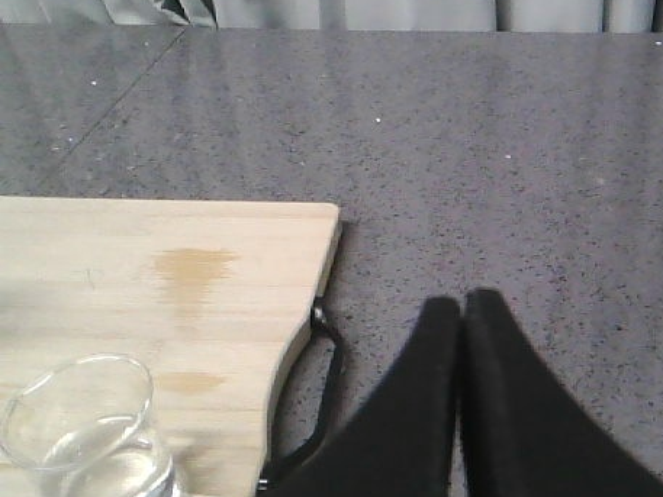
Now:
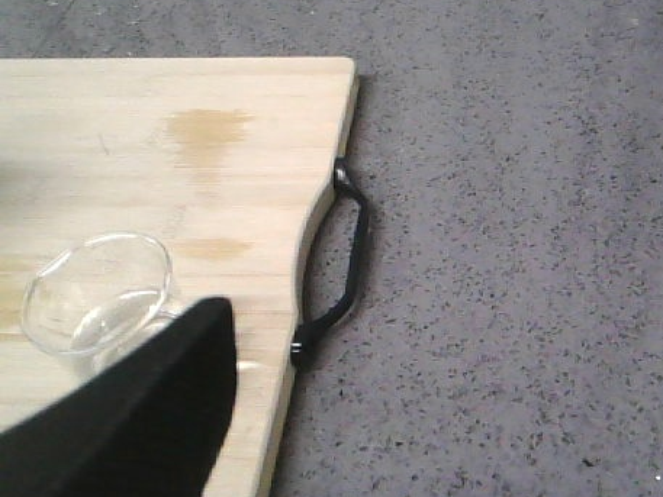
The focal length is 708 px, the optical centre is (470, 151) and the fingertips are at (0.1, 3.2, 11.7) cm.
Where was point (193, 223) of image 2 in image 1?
[170, 357]
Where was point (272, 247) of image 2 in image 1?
[246, 381]
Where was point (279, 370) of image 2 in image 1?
out of view
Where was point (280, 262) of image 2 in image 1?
[253, 398]
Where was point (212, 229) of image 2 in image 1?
[188, 363]
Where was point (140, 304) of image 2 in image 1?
[115, 429]
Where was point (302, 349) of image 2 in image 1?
[268, 487]
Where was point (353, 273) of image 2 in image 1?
[324, 412]
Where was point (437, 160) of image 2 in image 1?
[412, 302]
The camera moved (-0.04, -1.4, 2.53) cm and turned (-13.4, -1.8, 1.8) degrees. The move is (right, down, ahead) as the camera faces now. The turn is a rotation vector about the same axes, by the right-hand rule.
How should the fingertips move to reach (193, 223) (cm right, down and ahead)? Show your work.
In image 1: (170, 357)
Lens distortion: small, but there's too little parallax to triangulate reliably
Estimated depth ≈ 33.5 cm
Right of the camera = (x − centre x) × depth ÷ focal length = (193 − 470) × 33.5 ÷ 708 = -13.1 cm
Down from the camera = (y − centre y) × depth ÷ focal length = (223 − 151) × 33.5 ÷ 708 = 3.4 cm
Offset = (right, down, depth) − fingertips = (-13.1, 3.4, 33.5) − (0.1, 3.2, 11.7) = (-13.2, 0.2, 21.8) cm
Would the fingertips close on that exact spot? no
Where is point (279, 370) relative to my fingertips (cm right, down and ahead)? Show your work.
In image 1: out of view, so can't triangulate
Estimated depth ≈ 27.9 cm
Right of the camera = (x − centre x) × depth ÷ focal length = (279 − 470) × 27.9 ÷ 708 = -7.5 cm
Down from the camera = (y − centre y) × depth ÷ focal length = (370 − 151) × 27.9 ÷ 708 = 8.6 cm
Offset = (right, down, depth) − fingertips = (-7.5, 8.6, 27.9) − (0.1, 3.2, 11.7) = (-7.6, 5.4, 16.2) cm
Would the fingertips close on that exact spot? no
